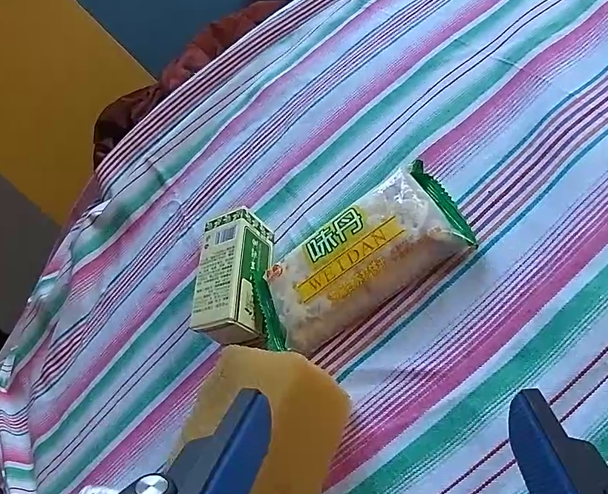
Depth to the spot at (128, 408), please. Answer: 28.9 cm
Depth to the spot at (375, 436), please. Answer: 18.0 cm
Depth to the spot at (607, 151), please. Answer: 17.4 cm
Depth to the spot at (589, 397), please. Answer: 13.4 cm
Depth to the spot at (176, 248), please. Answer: 33.9 cm
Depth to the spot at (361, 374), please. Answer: 20.0 cm
